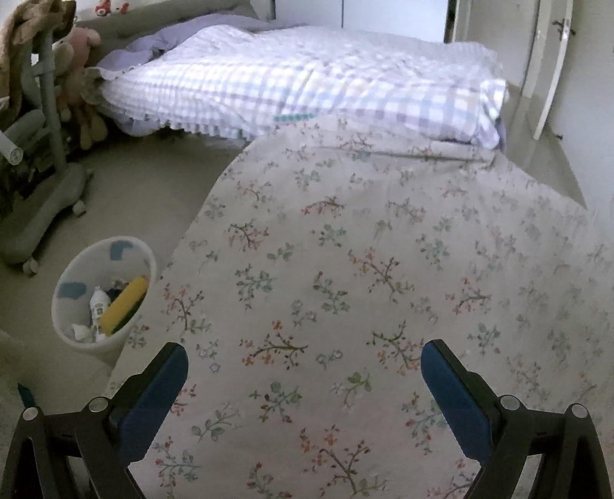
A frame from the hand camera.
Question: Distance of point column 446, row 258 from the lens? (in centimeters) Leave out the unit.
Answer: 29.0

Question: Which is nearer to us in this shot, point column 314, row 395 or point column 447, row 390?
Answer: point column 447, row 390

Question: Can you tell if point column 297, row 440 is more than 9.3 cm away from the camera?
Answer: yes

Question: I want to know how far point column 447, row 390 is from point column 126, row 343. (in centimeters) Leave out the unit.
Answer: 30.0

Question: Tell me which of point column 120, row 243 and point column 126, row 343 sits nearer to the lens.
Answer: point column 126, row 343

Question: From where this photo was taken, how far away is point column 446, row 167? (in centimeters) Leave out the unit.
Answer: 38.9

